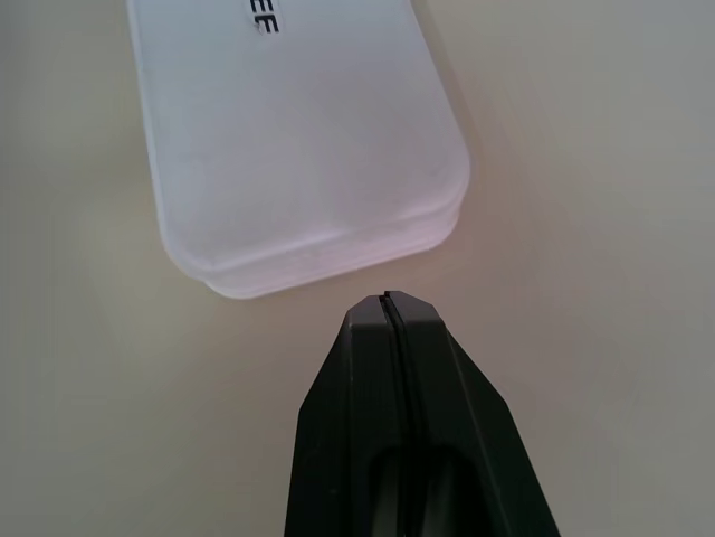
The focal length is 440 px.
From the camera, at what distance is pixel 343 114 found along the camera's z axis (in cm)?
10.8

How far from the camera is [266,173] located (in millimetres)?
103

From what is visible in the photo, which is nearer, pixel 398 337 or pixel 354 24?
pixel 398 337

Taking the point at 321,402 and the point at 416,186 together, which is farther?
the point at 416,186

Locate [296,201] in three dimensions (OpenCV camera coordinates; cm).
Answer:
(-1.3, -1.5, 10.2)

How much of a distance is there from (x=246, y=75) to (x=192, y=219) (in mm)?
40

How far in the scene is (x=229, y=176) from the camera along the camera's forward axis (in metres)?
0.10

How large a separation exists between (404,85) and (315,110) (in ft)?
0.08

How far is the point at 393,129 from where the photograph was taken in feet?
0.35

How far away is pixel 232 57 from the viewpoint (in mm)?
112

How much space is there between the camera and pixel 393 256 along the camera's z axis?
12.3 cm

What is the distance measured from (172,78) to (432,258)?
83mm

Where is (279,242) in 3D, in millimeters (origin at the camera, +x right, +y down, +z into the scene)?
(-16, -6, 99)

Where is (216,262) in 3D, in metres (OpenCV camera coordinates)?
(-0.030, -0.001, 0.099)

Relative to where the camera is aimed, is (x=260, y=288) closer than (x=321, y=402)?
No

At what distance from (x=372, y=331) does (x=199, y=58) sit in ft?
0.28

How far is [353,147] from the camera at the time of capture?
0.346 ft

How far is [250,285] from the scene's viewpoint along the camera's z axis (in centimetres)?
11.4

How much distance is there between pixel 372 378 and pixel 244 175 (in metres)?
0.06

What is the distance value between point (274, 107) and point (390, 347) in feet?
0.23

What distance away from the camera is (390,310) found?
0.261ft
